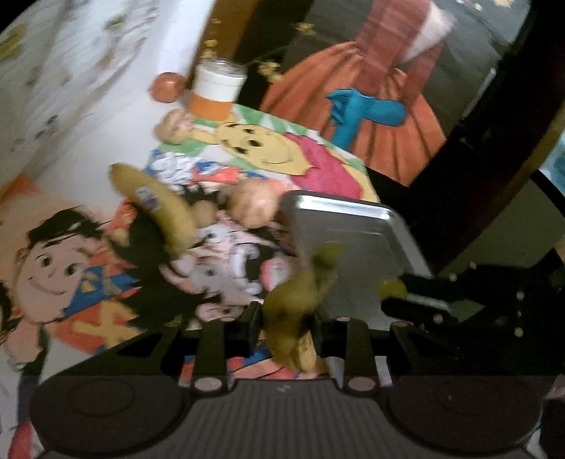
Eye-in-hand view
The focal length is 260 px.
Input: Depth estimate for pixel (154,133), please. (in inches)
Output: 12.9 in
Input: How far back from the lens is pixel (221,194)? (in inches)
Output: 11.7 in
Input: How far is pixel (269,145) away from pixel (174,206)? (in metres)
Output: 0.266 m
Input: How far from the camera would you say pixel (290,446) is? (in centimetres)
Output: 3.7 cm
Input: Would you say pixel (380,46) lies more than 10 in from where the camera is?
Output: Yes
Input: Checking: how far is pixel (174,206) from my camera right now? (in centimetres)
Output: 21.5 cm
